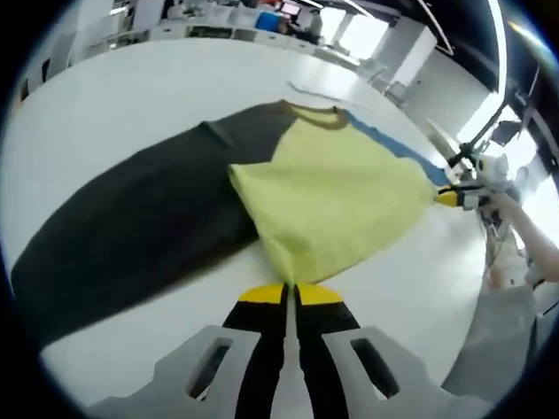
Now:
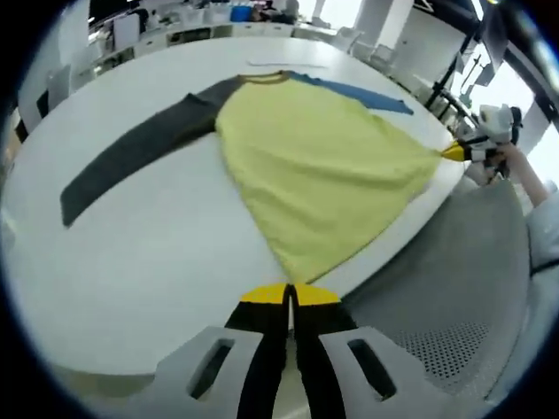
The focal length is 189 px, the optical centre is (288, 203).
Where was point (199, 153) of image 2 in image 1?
hidden
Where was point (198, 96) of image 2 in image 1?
[221, 130]
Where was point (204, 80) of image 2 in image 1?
[229, 95]
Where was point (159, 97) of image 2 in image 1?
[152, 111]
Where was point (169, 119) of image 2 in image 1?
[160, 177]
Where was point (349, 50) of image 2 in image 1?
[368, 84]
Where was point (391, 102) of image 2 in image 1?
[436, 172]
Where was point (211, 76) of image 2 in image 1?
[240, 92]
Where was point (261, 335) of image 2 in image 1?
on the gripper
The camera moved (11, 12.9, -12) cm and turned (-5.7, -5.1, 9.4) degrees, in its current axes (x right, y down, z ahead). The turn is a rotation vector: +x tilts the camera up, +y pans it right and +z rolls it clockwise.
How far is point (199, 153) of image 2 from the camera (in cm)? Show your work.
Match in image 1: hidden, so can't triangulate
Estimated depth ≈ 23.0 cm
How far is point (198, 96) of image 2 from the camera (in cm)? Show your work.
Match in image 1: (221, 130)
Lens distortion: too large to triangulate
Estimated depth ≈ 30.0 cm
